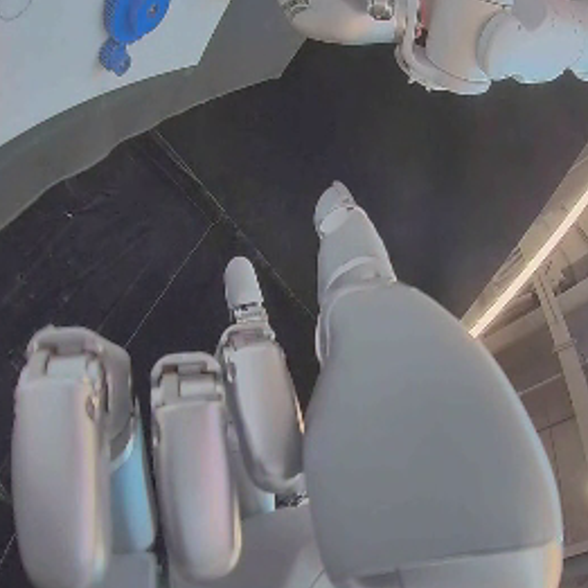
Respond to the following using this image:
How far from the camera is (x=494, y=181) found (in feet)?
3.56

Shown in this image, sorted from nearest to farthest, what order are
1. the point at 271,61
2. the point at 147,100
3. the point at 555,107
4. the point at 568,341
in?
the point at 147,100
the point at 271,61
the point at 555,107
the point at 568,341

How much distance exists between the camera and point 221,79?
463 mm

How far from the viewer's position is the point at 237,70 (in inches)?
19.18

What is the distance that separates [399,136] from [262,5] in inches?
29.63

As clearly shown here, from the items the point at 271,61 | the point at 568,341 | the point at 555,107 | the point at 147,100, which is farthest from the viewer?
the point at 568,341

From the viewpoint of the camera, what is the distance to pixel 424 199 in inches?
43.01

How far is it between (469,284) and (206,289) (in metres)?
1.16

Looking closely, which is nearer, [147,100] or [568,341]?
[147,100]

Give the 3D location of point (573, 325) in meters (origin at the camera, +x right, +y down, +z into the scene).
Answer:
(2.600, 0.187, 2.078)

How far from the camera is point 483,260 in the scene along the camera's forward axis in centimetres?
123.6

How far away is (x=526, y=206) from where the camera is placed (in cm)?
114.0

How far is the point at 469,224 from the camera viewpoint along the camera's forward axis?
1153 millimetres

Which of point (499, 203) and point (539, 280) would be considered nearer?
point (499, 203)

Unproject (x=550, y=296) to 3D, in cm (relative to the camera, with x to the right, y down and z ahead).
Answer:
(227.9, -2.7, 210.5)

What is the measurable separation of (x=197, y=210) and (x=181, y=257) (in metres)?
0.12

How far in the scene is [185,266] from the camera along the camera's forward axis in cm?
84.7

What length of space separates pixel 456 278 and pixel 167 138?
122.4 centimetres

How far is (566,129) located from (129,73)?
1675 mm

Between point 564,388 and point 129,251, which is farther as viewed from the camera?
point 564,388

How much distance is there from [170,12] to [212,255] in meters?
0.69

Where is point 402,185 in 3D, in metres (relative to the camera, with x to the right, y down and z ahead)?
(0.395, -0.327, 1.060)

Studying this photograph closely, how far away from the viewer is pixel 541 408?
6.697 feet
